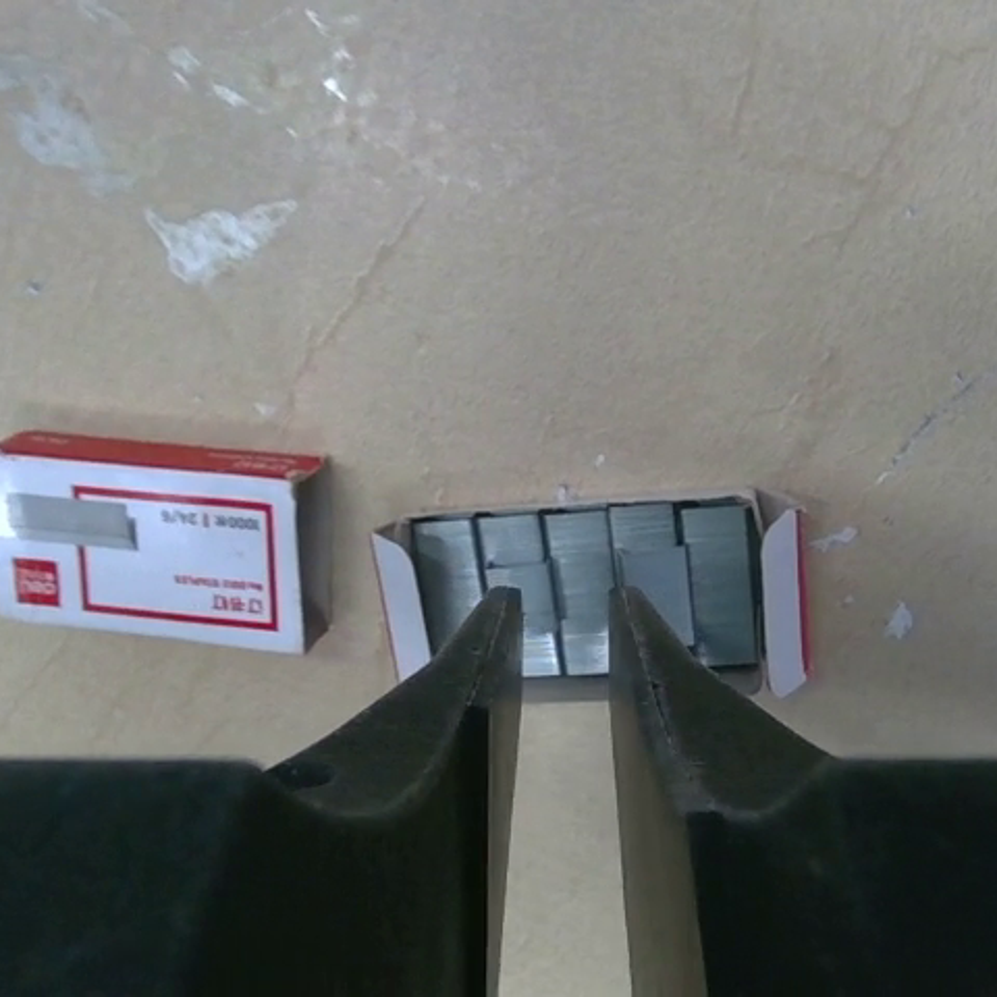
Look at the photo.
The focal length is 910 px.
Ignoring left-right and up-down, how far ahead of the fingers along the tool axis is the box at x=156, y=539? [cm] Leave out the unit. 2.7
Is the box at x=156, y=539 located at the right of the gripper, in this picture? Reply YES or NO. NO
